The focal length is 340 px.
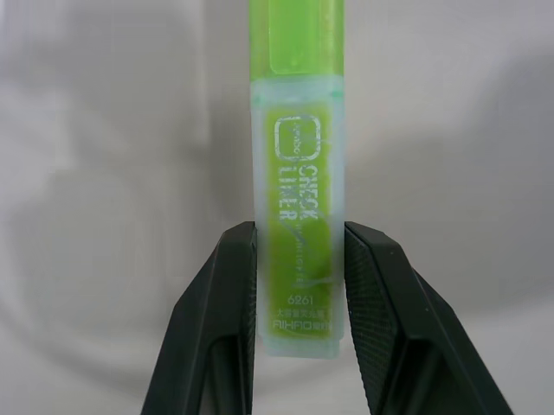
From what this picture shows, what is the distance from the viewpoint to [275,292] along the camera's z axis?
0.094 meters

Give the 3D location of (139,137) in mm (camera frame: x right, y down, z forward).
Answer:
(-53, -28, 131)

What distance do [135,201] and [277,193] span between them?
0.072 m

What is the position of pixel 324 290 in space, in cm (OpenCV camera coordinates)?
(1.3, 2.2, 9.3)

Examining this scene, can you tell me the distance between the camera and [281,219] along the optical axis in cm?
9.0

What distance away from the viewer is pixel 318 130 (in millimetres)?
85

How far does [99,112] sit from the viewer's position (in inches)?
5.22

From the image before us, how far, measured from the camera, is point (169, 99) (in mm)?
126

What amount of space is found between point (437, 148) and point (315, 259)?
2.39 inches

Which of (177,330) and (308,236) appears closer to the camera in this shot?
(177,330)

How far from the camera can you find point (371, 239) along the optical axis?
3.20 inches

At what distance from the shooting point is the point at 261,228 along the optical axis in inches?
3.63

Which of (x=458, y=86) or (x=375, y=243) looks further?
(x=458, y=86)

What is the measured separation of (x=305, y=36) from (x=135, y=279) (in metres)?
0.111

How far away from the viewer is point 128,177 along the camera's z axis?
0.439ft

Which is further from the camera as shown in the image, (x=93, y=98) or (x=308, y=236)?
(x=93, y=98)

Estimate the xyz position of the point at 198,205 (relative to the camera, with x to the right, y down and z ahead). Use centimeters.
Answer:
(-2.9, -0.1, 12.7)

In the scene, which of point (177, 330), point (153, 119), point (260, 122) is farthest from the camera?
point (153, 119)

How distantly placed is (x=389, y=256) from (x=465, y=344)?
0.070ft

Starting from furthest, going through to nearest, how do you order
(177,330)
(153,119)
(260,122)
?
(153,119) > (260,122) > (177,330)

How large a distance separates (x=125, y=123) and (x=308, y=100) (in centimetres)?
8.1

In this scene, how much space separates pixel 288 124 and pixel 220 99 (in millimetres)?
44

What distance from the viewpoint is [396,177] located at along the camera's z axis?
11.2cm
